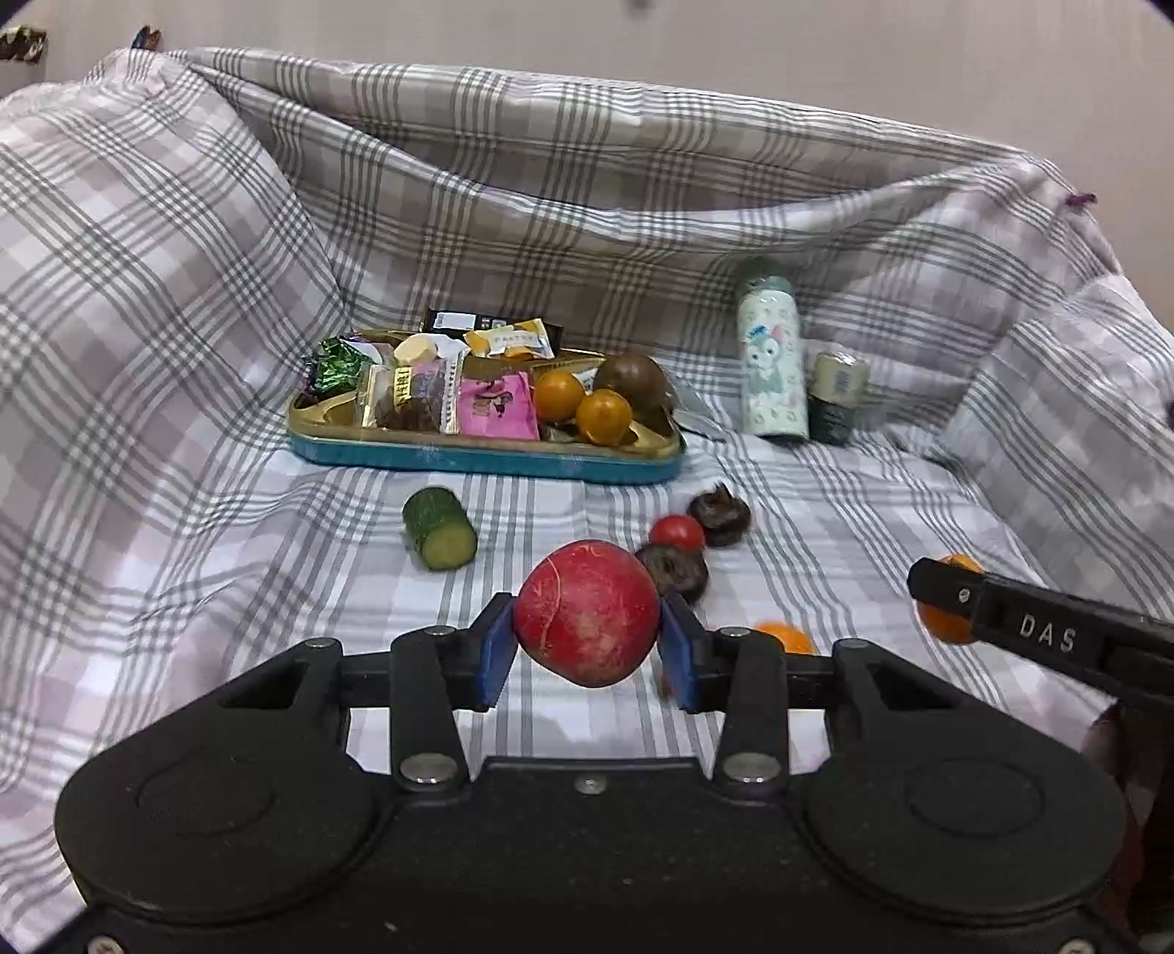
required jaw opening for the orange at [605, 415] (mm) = 39
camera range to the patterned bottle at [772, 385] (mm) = 502
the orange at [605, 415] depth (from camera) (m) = 0.38
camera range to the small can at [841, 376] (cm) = 51
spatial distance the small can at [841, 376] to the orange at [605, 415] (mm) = 288
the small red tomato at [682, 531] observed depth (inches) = 13
